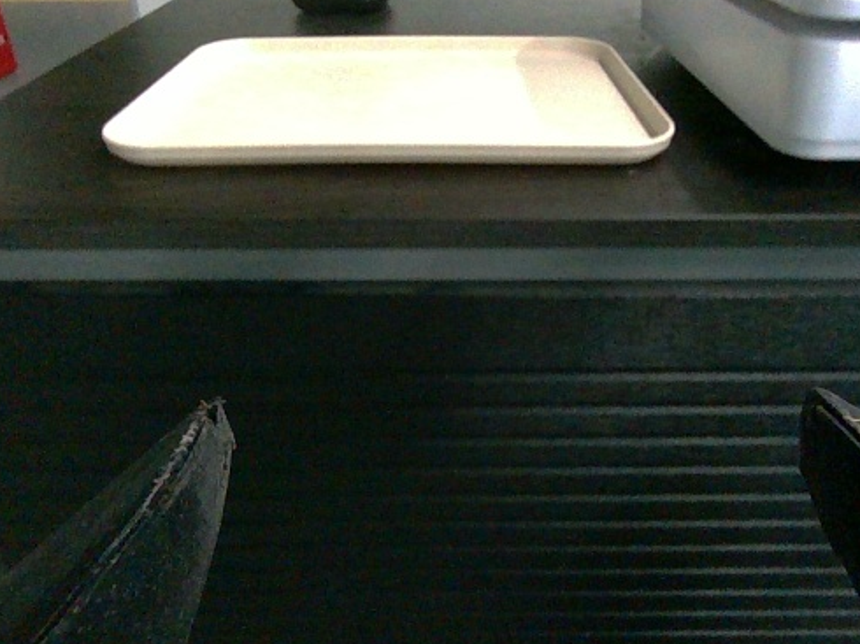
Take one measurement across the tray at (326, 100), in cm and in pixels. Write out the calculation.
Physical span ≈ 30.7 cm
Opposite edges: (132, 101), (653, 99)
Span in pixels = sqrt((653 - 132)^2 + (101 - 99)^2) = 521 px
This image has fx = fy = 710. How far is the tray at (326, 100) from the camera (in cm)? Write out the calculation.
Distance = focal length * physical span / span in pixels = 710 * 30.7 / 521 = 41.8 cm
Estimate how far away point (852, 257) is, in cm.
31.7
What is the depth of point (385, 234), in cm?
31.7
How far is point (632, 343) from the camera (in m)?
0.338
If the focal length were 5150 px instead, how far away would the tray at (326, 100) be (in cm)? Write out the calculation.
Distance = focal length * physical span / span in pixels = 5150 * 30.7 / 521 = 303.5 cm
